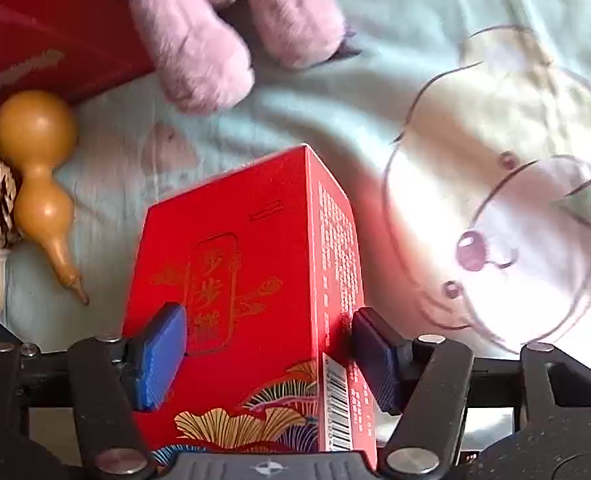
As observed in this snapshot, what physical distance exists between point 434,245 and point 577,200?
0.058 m

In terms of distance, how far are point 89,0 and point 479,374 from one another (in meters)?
0.235

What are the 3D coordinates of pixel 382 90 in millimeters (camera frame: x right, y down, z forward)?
(37, -62, 200)

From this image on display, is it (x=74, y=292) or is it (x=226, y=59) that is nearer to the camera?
(x=226, y=59)

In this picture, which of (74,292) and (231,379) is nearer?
(231,379)

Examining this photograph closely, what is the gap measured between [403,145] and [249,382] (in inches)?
4.77

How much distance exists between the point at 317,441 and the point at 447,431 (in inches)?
1.76

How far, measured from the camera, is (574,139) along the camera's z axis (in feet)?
0.536

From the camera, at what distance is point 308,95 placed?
0.217 metres

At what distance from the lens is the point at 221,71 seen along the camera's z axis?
0.623ft

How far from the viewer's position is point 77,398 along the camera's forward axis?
0.233ft

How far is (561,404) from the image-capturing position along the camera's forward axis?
7.5 centimetres

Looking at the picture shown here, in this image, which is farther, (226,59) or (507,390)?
(226,59)

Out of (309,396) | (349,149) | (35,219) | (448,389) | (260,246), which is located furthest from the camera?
(35,219)

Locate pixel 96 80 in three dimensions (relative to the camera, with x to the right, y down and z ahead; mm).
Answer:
(-126, -100, 286)

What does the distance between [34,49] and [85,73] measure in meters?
0.039

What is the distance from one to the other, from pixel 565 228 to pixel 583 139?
35mm

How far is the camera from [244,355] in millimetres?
120

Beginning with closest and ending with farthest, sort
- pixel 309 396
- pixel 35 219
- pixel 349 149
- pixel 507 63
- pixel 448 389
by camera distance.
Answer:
pixel 448 389
pixel 309 396
pixel 507 63
pixel 349 149
pixel 35 219

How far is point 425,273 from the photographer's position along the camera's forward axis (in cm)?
18.6

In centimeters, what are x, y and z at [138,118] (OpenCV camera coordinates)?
(-8.9, -6.8, 26.7)

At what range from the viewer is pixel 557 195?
6.50 inches

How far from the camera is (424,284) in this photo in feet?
0.607
